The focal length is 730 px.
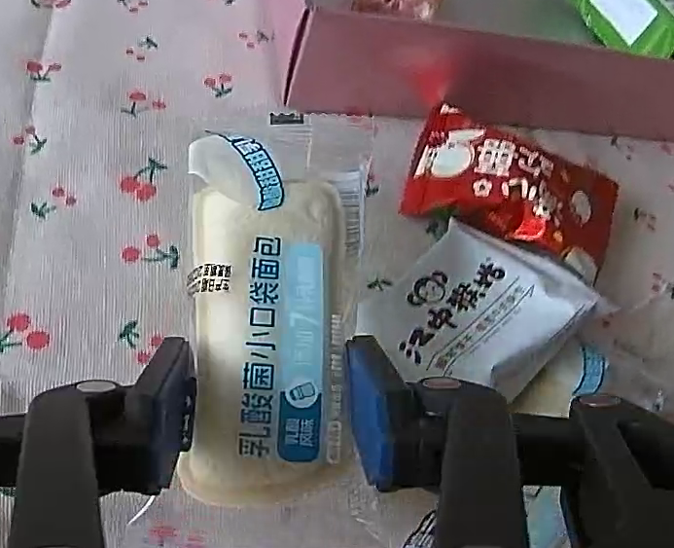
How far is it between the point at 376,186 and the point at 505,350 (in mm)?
84

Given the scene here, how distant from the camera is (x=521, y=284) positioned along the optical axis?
209 mm

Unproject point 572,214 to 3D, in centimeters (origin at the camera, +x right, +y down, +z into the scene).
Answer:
(8.2, -1.9, 24.2)

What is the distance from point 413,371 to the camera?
192mm

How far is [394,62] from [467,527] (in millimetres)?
205

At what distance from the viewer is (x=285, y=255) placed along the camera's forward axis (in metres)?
0.152

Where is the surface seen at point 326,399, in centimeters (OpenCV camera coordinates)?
(-0.2, 2.5, 14.5)

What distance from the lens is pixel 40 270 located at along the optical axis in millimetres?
203

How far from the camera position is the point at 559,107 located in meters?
0.283

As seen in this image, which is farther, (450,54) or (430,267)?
(450,54)

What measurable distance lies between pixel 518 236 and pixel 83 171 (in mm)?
146

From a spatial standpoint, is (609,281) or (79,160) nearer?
(79,160)

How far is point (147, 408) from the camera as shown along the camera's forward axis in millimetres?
108

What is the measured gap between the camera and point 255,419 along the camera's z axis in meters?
0.141

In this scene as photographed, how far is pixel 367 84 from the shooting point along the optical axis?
256 millimetres

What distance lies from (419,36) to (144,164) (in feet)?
0.341

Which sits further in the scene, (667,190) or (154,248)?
(667,190)
